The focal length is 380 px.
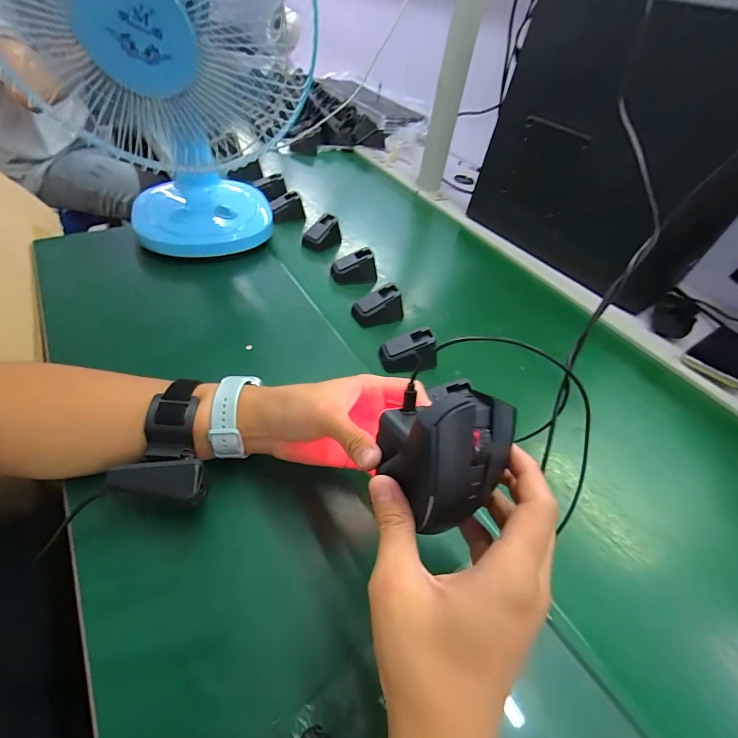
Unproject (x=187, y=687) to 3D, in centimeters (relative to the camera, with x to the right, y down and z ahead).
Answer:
(-11.6, 20.3, 24.0)

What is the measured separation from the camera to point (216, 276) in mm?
527

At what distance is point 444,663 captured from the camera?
0.561 feet

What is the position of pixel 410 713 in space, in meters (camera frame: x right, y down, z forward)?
(0.019, 0.154, 0.168)

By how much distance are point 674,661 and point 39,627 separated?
89.8 centimetres

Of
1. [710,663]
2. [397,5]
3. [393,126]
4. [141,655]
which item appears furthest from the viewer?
[397,5]

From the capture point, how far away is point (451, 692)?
16.6cm

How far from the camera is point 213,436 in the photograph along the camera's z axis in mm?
305

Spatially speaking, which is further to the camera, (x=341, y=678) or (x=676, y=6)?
(x=676, y=6)

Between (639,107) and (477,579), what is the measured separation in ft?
2.212

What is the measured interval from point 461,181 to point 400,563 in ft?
3.137

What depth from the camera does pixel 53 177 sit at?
1.058 m

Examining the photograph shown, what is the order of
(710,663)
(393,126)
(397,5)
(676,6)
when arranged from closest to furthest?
(676,6) → (710,663) → (393,126) → (397,5)

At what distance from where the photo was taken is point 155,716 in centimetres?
22.8

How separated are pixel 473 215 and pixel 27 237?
764 millimetres

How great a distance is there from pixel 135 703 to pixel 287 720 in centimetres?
9.4

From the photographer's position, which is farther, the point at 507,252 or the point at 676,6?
the point at 507,252

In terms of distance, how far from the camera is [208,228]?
543 millimetres

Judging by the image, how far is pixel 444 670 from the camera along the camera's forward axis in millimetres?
170

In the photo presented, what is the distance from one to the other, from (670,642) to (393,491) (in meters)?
0.749

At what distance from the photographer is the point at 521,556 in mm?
182

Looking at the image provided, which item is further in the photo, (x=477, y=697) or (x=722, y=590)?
(x=722, y=590)

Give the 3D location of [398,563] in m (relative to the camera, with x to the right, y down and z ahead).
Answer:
(0.015, 0.101, 0.196)
